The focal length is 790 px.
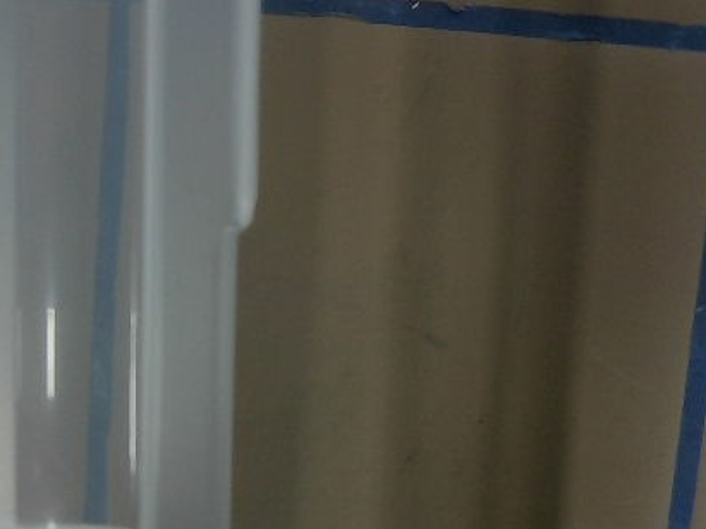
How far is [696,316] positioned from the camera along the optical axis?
323 mm

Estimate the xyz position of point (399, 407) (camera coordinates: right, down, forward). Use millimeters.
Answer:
(19, 58, 318)

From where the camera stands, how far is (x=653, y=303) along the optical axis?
1.056 feet

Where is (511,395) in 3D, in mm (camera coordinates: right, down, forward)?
(64, 53, 321)

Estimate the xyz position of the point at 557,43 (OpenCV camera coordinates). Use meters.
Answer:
(0.078, -0.085, 0.313)

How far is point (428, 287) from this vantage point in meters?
0.32

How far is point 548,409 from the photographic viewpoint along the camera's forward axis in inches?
12.68

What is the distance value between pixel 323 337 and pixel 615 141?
0.14 m

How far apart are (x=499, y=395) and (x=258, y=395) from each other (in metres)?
0.10

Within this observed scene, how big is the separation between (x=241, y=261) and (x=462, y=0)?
13.1 centimetres

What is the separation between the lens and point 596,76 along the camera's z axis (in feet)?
1.03

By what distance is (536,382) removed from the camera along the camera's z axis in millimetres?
321

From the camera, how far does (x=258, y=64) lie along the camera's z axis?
1.005 ft

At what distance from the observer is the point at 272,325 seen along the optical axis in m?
0.31

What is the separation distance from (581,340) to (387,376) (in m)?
0.08

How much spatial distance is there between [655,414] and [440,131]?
144 millimetres

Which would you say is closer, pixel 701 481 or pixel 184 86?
pixel 184 86

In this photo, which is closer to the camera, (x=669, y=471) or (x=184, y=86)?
(x=184, y=86)

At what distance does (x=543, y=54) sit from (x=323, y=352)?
0.14 meters

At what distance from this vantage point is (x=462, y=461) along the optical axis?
0.32 metres
